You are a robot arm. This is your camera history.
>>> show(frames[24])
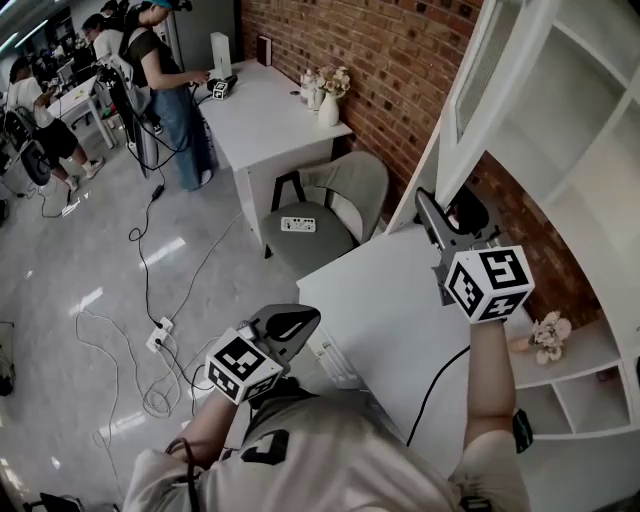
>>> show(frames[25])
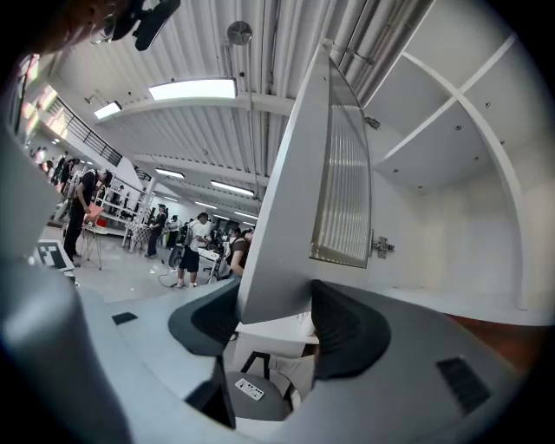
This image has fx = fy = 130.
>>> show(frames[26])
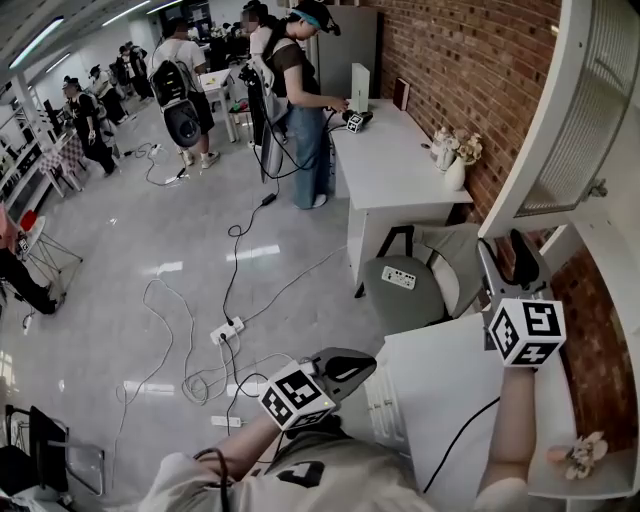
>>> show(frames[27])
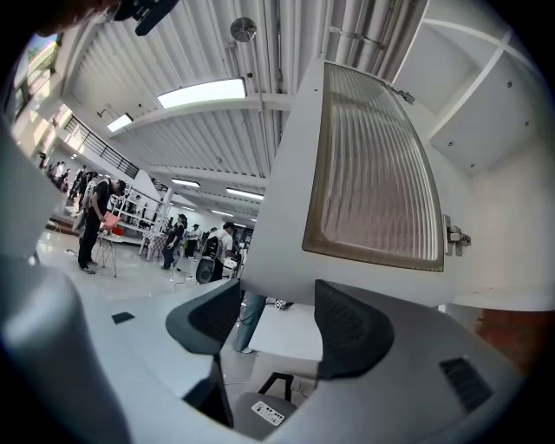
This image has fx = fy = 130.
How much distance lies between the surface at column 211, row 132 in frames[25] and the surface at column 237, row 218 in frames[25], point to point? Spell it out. two hundred eighty-one centimetres
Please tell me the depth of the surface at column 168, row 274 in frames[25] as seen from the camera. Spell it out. two hundred fifty centimetres
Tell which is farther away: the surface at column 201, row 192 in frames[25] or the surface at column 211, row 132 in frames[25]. the surface at column 201, row 192 in frames[25]
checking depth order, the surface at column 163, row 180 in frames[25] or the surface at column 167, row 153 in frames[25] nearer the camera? the surface at column 167, row 153 in frames[25]
